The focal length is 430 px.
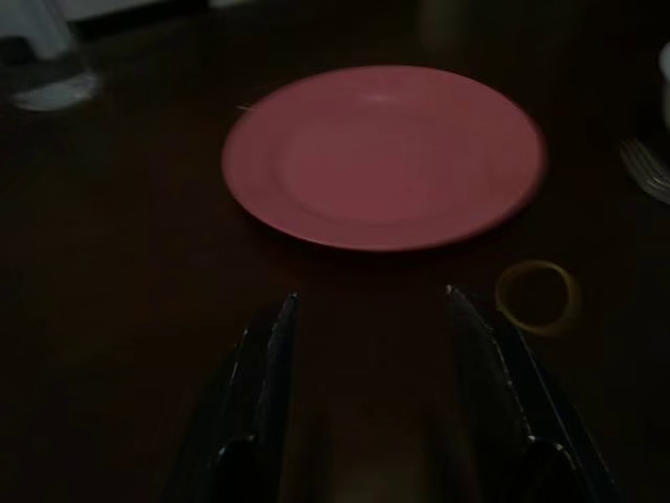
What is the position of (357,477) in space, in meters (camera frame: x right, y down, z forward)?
(0.007, 0.090, 0.169)

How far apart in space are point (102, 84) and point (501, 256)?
1.350 feet

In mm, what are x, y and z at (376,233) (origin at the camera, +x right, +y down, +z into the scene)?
(20, -10, 241)

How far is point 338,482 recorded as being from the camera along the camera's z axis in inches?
6.62

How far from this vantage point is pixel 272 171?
28.6cm

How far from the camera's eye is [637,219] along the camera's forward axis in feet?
0.811

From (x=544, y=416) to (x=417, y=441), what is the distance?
12.0cm

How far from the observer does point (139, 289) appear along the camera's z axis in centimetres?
24.1

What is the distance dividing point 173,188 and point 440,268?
0.192 m

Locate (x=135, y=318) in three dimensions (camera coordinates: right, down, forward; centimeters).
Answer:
(-11.0, 3.6, 22.9)

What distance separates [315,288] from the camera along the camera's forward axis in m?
0.232

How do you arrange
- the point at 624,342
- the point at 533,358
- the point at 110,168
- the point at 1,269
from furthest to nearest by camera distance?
the point at 110,168
the point at 1,269
the point at 624,342
the point at 533,358

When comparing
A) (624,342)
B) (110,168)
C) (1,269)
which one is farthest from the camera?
(110,168)

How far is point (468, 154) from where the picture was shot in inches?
11.44

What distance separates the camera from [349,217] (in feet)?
0.855

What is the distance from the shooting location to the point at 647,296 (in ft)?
0.699

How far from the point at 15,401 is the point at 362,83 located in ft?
1.015

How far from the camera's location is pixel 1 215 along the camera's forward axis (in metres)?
0.297

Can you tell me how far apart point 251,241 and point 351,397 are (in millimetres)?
115

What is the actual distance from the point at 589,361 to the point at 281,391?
0.168 metres

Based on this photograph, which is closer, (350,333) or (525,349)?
(525,349)

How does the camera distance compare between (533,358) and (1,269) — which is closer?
(533,358)

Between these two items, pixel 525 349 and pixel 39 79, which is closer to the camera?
pixel 525 349
